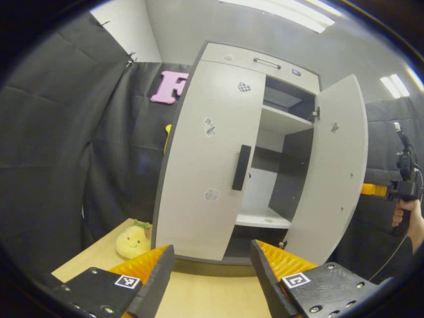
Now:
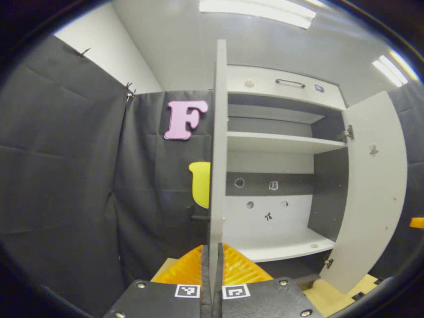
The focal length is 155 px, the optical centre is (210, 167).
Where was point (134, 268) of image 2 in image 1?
[93, 222]
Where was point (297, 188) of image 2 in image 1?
[263, 162]
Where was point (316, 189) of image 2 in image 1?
[281, 168]
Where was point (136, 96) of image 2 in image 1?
[136, 64]
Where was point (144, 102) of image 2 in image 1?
[142, 69]
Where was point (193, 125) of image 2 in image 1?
[179, 92]
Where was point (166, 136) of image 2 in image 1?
[152, 98]
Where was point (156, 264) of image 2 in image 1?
[114, 220]
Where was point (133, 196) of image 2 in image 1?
[108, 149]
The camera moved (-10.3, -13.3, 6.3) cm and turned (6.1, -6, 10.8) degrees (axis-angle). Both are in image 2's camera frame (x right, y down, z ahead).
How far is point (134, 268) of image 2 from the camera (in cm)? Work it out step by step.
In image 1: (93, 222)
Lens distortion: too large to triangulate
Depth ≈ 85.4 cm
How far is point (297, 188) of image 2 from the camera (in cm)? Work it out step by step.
In image 1: (263, 162)
Lens distortion: too large to triangulate
Depth ≈ 75.9 cm
